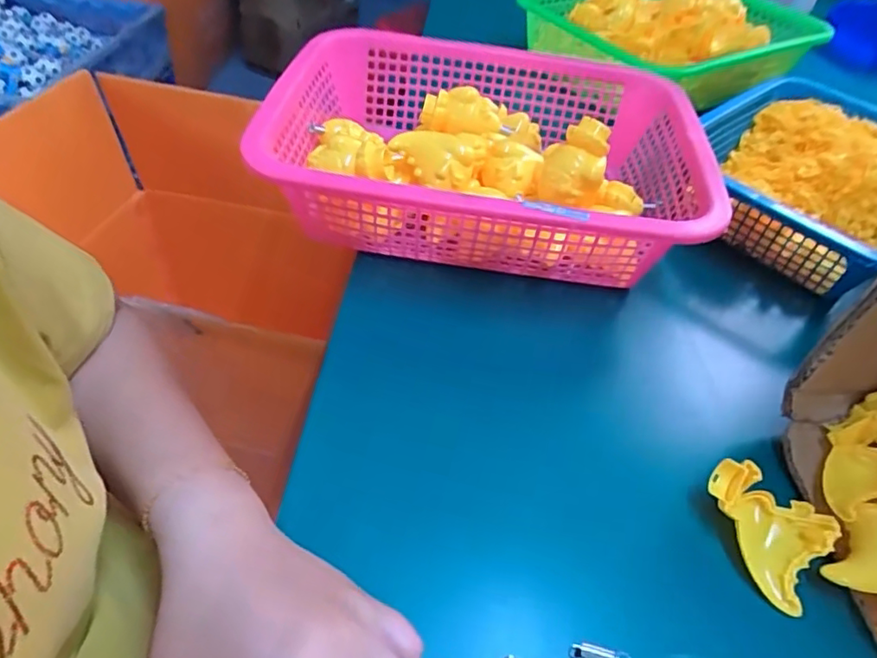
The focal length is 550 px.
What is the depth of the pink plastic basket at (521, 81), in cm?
48.3
